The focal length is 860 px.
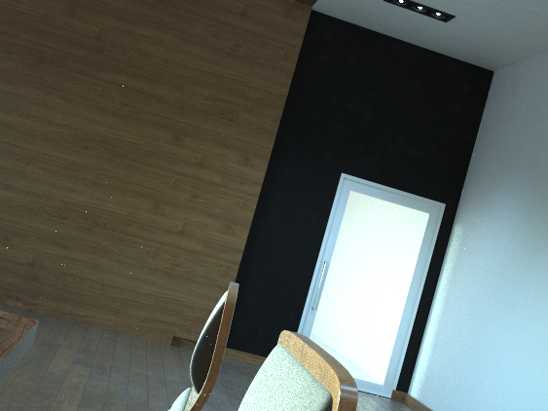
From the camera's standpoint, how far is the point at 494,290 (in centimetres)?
773

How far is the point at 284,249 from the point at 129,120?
2038 millimetres

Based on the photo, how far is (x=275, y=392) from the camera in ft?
3.38

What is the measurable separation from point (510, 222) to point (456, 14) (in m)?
1.97

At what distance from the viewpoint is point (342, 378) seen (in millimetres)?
848

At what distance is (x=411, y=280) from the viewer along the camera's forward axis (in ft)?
30.1

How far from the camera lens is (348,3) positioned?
8.44 meters

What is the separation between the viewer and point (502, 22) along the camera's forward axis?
768 cm

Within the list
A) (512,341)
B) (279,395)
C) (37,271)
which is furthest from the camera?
(37,271)

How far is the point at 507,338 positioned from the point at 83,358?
137 inches

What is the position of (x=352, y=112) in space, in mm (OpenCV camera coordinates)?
(834, -981, 9081)

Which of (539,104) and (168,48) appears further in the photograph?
(168,48)

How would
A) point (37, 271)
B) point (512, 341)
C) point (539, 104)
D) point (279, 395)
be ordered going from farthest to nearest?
point (37, 271)
point (539, 104)
point (512, 341)
point (279, 395)

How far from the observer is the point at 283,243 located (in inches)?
353

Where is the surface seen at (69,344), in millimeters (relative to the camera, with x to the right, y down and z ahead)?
(-1681, 1145, 7211)

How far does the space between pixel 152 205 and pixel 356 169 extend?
2.16 metres

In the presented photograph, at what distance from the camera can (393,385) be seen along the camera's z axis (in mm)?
9120

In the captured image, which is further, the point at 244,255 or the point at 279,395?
the point at 244,255

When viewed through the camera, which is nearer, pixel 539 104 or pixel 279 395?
pixel 279 395

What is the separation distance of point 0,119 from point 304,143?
299 cm

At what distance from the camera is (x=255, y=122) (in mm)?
8824

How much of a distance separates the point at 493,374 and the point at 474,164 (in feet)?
8.70

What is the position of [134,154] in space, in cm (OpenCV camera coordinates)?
(-137, -51, 864)
